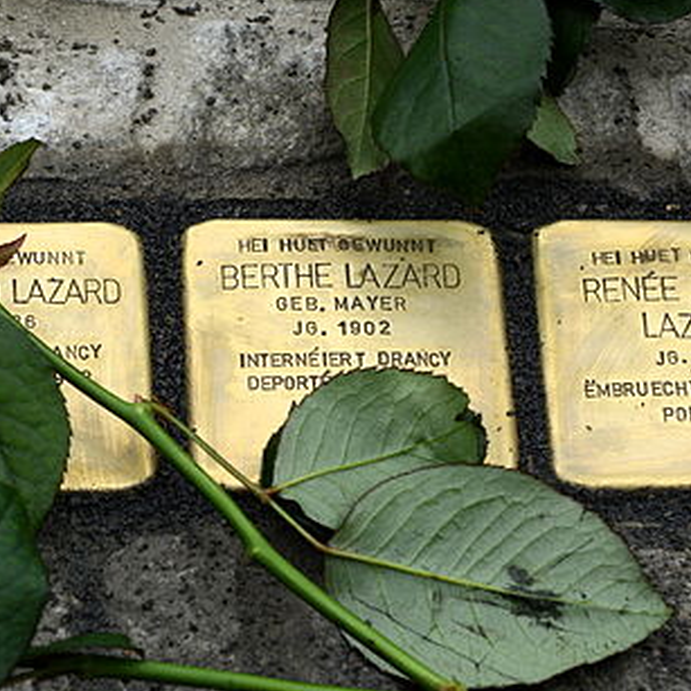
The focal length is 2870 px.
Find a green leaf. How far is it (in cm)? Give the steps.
Position in the image: (489, 575)
Edges: (331, 539), (665, 620)
Size in pixels = √((665 - 331)² + (620 - 539)²) = 344 px
Actual size ≈ 9.7 cm
Depth = focal length · actual size / size in pixels = 2870 · 9.7 / 344 = 80.9 cm
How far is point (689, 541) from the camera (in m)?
0.879
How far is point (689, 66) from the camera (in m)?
0.950
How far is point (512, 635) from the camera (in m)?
0.808
